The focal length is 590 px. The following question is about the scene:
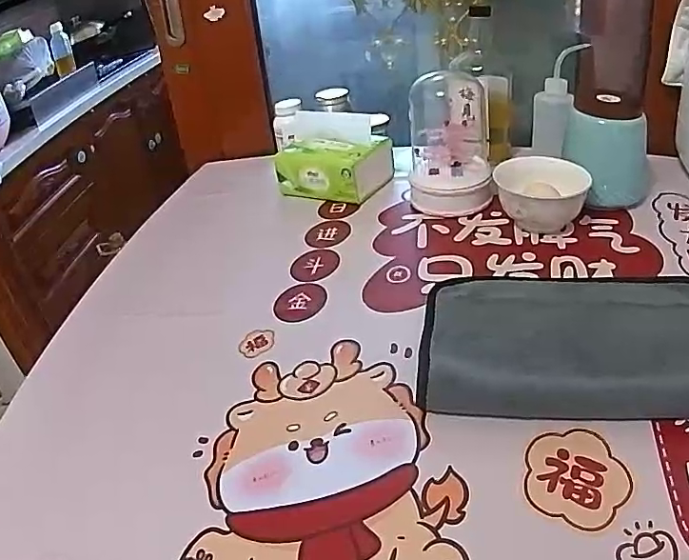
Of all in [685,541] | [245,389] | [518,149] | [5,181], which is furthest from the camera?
[5,181]

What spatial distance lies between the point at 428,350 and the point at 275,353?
150 millimetres

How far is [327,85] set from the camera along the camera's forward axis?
3.032ft

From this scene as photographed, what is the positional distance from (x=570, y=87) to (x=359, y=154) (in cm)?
33.7

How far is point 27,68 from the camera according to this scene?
5.113ft

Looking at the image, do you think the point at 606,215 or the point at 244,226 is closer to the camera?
the point at 606,215

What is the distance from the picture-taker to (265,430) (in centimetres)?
47.3

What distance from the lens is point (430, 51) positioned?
872 mm

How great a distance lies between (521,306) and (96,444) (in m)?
0.418

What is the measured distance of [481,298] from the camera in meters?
0.550

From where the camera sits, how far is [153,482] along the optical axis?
1.463ft

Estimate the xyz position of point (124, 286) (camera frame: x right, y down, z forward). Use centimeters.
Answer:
(-28.1, -0.2, 71.2)

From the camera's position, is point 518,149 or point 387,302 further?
point 518,149

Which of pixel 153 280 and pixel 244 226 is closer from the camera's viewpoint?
pixel 153 280

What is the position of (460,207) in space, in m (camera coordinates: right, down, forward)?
(0.138, -0.091, 0.704)

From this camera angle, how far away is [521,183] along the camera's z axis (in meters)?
0.672

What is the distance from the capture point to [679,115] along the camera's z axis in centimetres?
73.5

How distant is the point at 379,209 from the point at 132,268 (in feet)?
1.084

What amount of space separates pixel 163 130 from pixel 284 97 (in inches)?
54.58

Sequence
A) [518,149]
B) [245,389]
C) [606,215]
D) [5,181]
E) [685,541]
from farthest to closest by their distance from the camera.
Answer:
[5,181] > [518,149] > [606,215] > [245,389] > [685,541]

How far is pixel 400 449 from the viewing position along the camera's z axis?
433 millimetres

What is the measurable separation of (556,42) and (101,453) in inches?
31.43

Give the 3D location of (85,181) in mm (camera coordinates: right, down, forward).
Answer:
(-833, -342, 1733)
